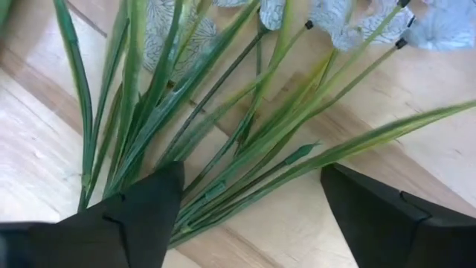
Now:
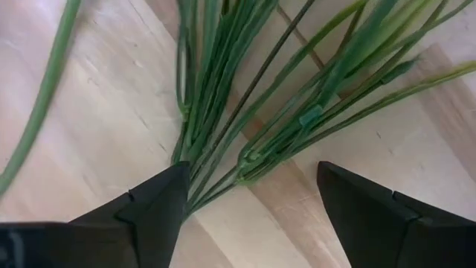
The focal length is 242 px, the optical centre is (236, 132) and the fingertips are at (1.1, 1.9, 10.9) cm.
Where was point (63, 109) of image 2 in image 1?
out of view
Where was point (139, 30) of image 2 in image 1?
[34, 124]
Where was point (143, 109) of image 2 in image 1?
[52, 195]
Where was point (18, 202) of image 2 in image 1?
out of view
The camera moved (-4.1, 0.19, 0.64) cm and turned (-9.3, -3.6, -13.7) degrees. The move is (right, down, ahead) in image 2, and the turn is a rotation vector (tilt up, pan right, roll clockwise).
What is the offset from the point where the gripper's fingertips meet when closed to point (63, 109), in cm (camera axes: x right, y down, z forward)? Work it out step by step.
Same point in image 1: out of view, so can't triangulate
Estimated depth ≈ 12.6 cm
Right of the camera = (x − centre x) × depth / focal length = (63 − 236) × 12.6 / 242 = -9.0 cm
Down from the camera = (y − centre y) × depth / focal length = (109 − 132) × 12.6 / 242 = -1.2 cm
From the fingertips = (right, down, depth) − fingertips = (-9.0, -1.2, 12.6) − (1.1, 1.9, 10.9) = (-10.1, -3.1, 1.7) cm
Would closing now pinch that exact spot? no
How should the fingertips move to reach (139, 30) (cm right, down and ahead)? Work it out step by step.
Same point in image 1: (34, 124)
Lens distortion: small
Without the rotation = (34, 124) rotated by (9.3, 3.6, 13.7) degrees = (64, 40)
Parallax in x = 64 − 139 = -75 px
Pixels from centre = 64 − 236 = -172 px
Depth = (focal length × move right − pixels from centre × move ahead) / parallax = (242 × (-4.1) − (-172) × 0.64) / (-75) = (-992.2 − (-110.08)) / (-75) = -882.12 / (-75) = 11.8 cm
Right of the camera = (x − centre x) × depth / focal length = (139 − 236) × 11.8 / 242 = -4.7 cm
Down from the camera = (y − centre y) × depth / focal length = (30 − 132) × 11.8 / 242 = -5.0 cm
From the fingertips = (right, down, depth) − fingertips = (-4.7, -5.0, 11.8) − (1.1, 1.9, 10.9) = (-5.8, -6.9, 0.9) cm
Would closing now pinch that exact spot? no
